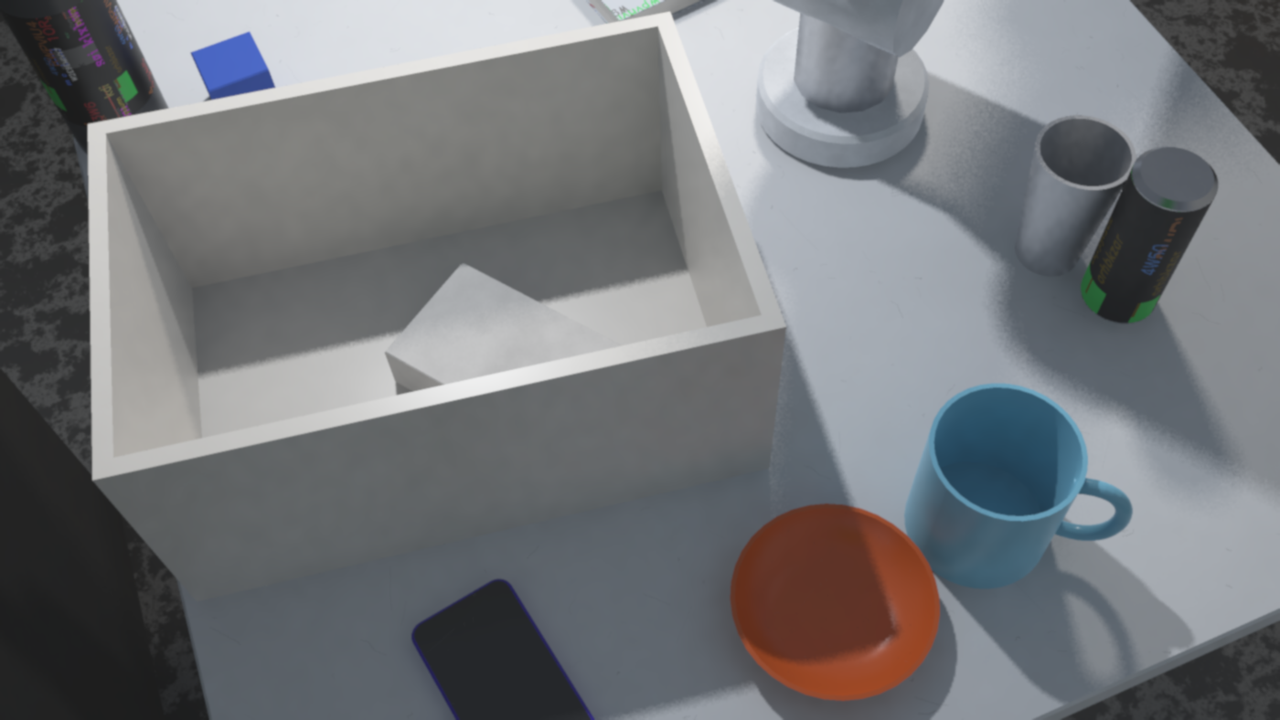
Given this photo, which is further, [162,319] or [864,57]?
[864,57]

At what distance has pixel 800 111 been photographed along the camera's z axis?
0.980 meters

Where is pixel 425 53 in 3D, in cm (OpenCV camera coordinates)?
(-18.0, -25.7, 107.4)

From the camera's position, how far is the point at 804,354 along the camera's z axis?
904 millimetres

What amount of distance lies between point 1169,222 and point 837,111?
10.60 inches

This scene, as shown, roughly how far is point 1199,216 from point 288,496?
0.584m

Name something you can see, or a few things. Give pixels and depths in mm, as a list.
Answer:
- mug (1006, 475): 844 mm
- bowl (835, 601): 801 mm

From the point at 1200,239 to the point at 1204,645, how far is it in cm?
31.7

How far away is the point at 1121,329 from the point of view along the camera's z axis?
907 mm

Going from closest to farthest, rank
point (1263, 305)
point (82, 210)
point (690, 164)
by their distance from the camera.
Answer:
1. point (690, 164)
2. point (1263, 305)
3. point (82, 210)

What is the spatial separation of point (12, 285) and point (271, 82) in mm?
1315

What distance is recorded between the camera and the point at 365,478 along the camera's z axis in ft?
2.428

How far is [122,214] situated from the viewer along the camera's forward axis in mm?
804

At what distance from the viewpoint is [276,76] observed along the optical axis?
1.065 metres

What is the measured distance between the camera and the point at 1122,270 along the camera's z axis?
861 mm

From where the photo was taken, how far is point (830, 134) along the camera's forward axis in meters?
0.966

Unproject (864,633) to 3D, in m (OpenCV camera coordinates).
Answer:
(0.138, 0.168, 0.789)

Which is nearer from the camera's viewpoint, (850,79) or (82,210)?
(850,79)
